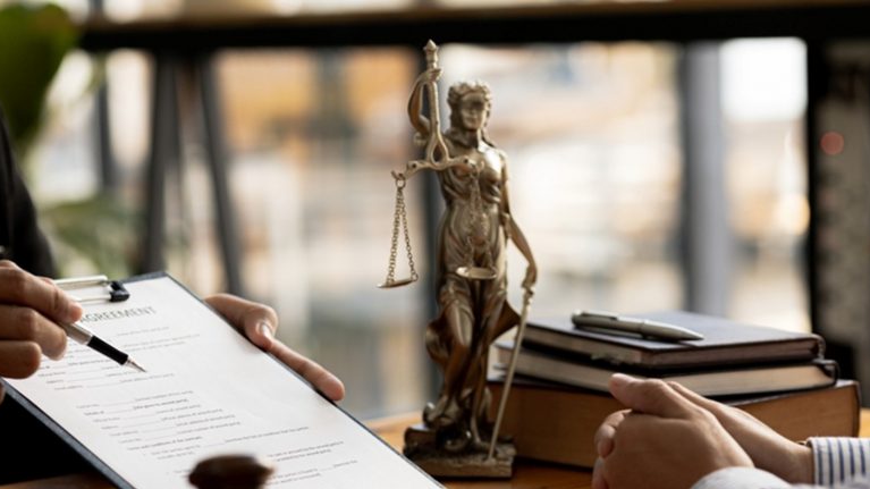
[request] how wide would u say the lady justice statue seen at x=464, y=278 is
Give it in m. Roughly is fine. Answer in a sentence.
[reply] In reality, the lady justice statue seen at x=464, y=278 is 0.1 meters wide.
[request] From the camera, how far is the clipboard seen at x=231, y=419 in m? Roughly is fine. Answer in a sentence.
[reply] The camera sees the clipboard seen at x=231, y=419 at a depth of 1.4 meters.
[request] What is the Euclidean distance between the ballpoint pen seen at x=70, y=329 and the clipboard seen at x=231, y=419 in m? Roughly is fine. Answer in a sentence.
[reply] The Euclidean distance from the ballpoint pen seen at x=70, y=329 to the clipboard seen at x=231, y=419 measures 0.1 meters.
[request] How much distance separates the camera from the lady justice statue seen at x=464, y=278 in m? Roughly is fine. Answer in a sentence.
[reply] From where the picture was taken, the lady justice statue seen at x=464, y=278 is about 1.5 meters away.
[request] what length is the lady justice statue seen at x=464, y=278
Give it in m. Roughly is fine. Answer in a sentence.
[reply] At its longest, the lady justice statue seen at x=464, y=278 measures roughly 0.3 meters.
